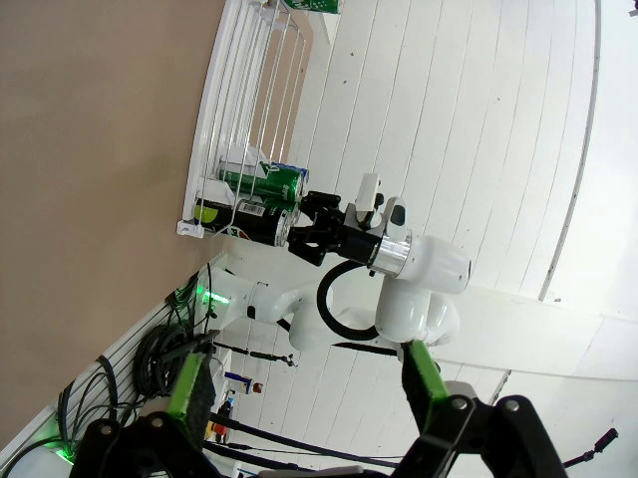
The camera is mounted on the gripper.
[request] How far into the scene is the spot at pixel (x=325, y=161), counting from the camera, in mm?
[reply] 2083 mm
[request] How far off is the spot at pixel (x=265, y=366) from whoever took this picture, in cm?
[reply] 246.2 cm
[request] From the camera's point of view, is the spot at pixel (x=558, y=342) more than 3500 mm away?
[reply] No
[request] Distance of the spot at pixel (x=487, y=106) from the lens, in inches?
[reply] 75.1 in
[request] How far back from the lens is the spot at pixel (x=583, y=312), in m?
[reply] 2.105 m
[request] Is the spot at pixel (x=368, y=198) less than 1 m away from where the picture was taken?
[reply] Yes
